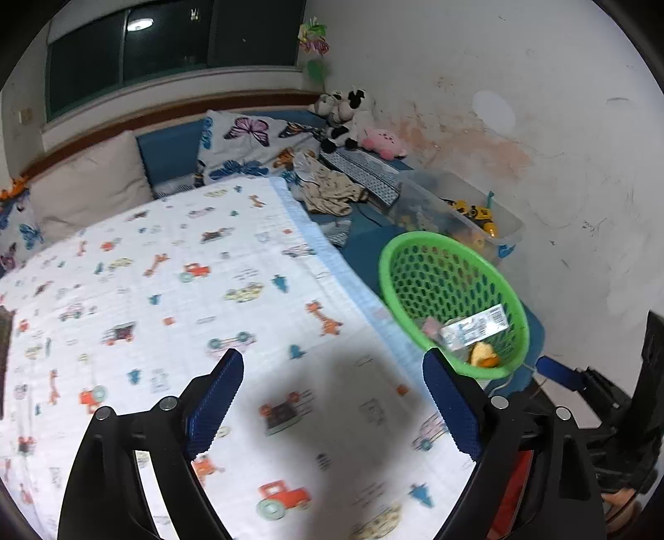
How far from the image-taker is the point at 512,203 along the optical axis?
29.15 inches

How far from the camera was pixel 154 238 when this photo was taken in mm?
349

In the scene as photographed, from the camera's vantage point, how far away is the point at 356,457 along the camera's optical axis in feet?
0.611

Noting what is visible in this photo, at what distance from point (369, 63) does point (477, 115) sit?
71.3 centimetres

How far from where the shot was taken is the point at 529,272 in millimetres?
757

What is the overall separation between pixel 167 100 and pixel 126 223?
1.505 meters

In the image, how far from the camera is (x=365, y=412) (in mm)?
218

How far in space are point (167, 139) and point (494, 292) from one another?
51.51 inches

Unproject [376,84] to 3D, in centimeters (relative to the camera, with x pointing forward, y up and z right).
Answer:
(103.8, 104.6, 23.9)

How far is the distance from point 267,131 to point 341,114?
1.296ft

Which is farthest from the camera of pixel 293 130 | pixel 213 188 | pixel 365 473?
pixel 293 130

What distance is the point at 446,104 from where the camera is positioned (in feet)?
2.613

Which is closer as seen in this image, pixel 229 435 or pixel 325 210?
pixel 229 435

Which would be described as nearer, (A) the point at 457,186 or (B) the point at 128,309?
(B) the point at 128,309

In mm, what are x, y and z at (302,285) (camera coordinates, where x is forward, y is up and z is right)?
(320, -4, -36)

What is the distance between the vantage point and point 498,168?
2.430 feet

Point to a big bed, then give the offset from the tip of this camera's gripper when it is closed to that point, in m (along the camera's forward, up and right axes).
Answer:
[166,291], offset (0.151, 0.024, -0.212)

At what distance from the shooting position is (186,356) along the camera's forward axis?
0.749ft
